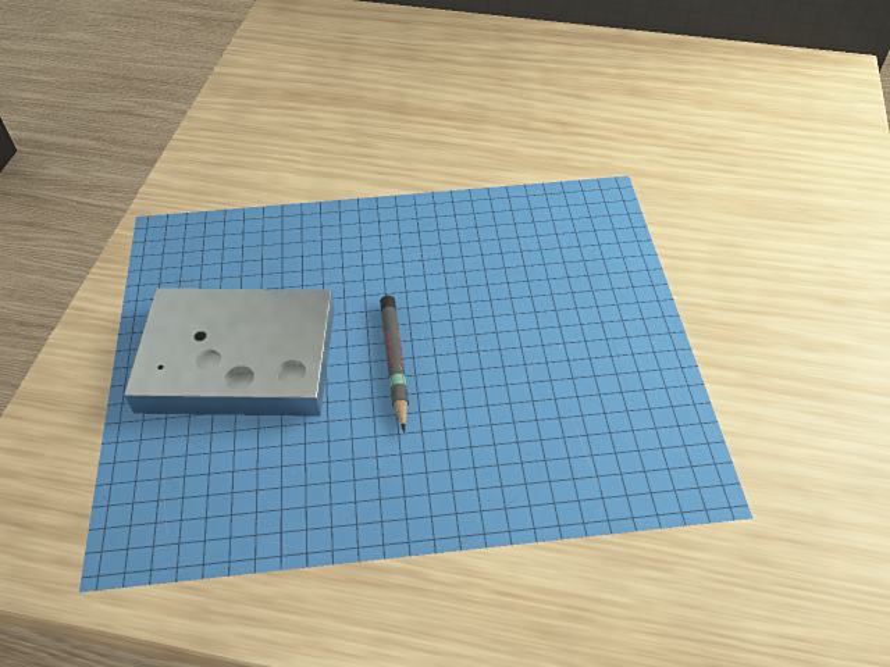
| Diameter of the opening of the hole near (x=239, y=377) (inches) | 1 in |
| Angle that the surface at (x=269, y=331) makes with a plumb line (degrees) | 90 degrees |
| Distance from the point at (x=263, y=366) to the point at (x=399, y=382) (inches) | 4 in |
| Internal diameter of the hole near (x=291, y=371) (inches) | 1 in |
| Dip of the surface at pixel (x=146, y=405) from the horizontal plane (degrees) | 90 degrees |
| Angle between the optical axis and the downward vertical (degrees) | 38 degrees |
